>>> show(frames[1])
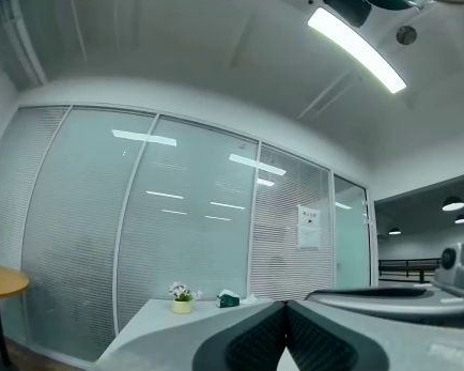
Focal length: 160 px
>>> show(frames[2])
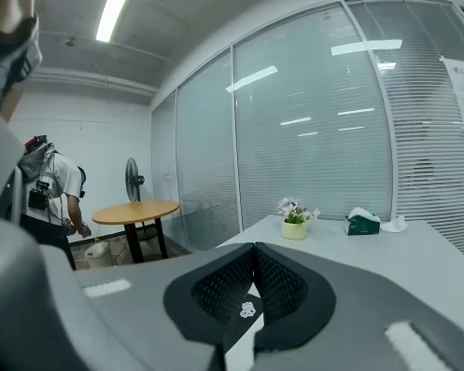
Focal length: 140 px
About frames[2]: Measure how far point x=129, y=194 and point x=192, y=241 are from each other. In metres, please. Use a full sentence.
As the crow flies, point x=129, y=194 to point x=192, y=241 is 1.4 m.
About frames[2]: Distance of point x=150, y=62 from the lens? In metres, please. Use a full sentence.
The picture puts point x=150, y=62 at a depth of 1.9 m.
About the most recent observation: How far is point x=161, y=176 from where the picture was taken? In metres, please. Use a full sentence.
Measured from the camera, point x=161, y=176 is 2.2 m away.
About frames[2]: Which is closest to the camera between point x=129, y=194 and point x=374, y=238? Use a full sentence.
Of point x=129, y=194 and point x=374, y=238, the camera is closer to point x=374, y=238.
